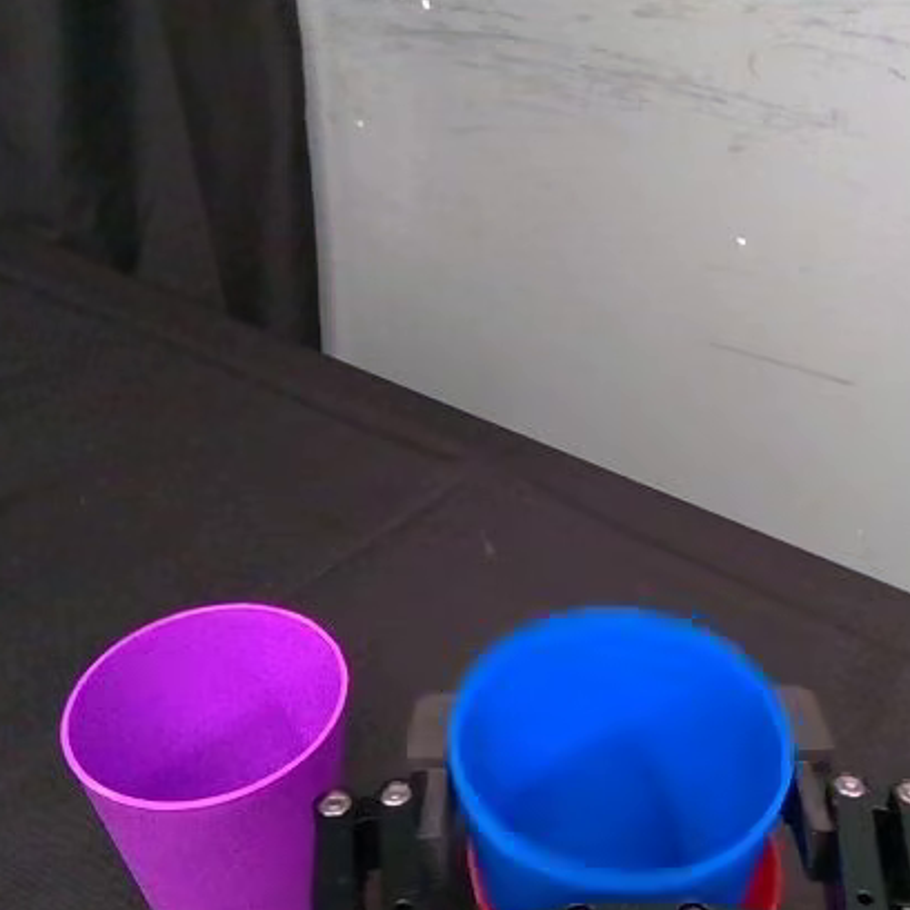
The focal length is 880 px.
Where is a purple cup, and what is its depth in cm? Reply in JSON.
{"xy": [201, 730], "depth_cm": 24.3}
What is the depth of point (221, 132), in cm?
81.5
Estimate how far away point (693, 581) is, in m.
0.38
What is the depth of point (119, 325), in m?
0.57
